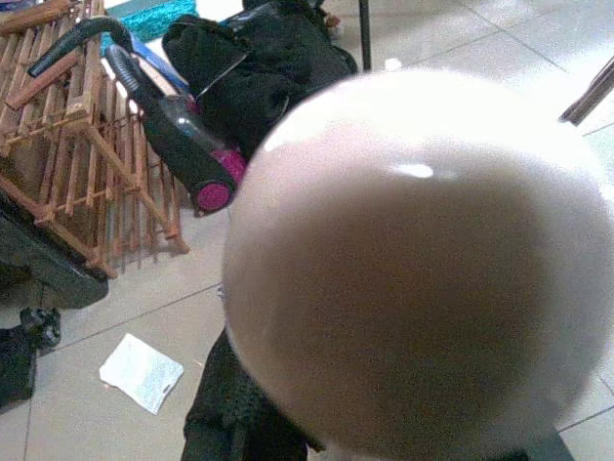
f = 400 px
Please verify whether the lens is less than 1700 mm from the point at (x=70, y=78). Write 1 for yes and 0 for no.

1

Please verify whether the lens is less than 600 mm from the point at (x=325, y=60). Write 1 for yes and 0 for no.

0

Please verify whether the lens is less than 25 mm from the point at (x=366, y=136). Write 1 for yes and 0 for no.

0

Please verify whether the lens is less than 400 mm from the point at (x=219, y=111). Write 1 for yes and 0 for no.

0

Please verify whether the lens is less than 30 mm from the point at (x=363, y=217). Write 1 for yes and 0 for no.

0

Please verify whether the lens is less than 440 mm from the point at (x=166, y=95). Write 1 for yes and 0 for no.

0

